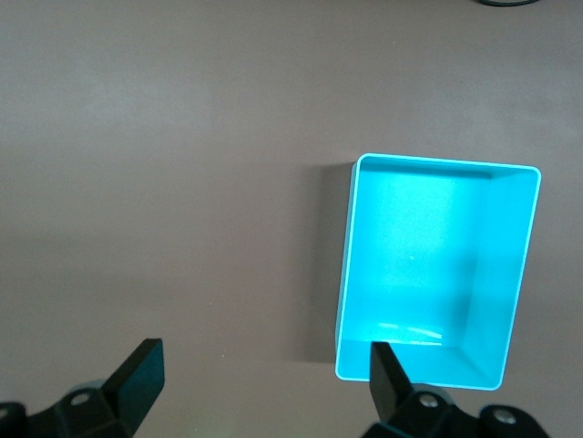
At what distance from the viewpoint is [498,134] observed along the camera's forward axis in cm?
54.1

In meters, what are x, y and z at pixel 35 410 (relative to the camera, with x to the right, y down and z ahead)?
(-0.463, 0.341, 0.629)

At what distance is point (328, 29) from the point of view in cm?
51.8

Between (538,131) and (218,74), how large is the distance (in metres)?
0.500

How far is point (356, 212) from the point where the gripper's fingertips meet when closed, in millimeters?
422

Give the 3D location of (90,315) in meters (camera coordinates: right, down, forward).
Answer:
(-0.347, 0.162, 0.598)

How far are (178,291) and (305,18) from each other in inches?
18.56

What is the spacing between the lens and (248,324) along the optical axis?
598mm

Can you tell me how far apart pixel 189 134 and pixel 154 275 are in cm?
23.8

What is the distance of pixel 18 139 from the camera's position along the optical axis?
1.800 ft

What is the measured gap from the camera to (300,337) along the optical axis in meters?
0.601

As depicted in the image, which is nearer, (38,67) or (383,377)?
(383,377)

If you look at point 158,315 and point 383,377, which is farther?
point 158,315

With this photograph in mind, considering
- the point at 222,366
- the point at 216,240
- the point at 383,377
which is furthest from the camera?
the point at 222,366

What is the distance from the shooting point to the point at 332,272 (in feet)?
1.907

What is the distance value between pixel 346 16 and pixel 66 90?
17.31 inches

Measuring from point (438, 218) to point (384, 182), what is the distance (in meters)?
0.106

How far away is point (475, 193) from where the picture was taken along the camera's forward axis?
557mm

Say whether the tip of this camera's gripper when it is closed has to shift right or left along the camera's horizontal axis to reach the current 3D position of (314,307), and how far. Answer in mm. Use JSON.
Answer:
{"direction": "right", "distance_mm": 46}

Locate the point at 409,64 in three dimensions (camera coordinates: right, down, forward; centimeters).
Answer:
(17.4, -23.4, 52.5)

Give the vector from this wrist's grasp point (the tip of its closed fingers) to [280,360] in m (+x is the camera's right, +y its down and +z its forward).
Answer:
(-0.013, 0.183, 0.445)

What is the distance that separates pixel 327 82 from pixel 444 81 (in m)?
0.176

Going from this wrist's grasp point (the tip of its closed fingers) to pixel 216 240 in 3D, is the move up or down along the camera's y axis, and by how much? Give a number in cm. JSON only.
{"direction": "up", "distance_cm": 2.7}

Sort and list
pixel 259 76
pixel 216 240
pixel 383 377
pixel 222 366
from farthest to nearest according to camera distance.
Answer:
pixel 222 366 > pixel 216 240 > pixel 259 76 > pixel 383 377

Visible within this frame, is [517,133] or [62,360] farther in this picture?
[62,360]

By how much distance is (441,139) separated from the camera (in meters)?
0.543

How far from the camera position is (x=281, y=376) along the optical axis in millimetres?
614
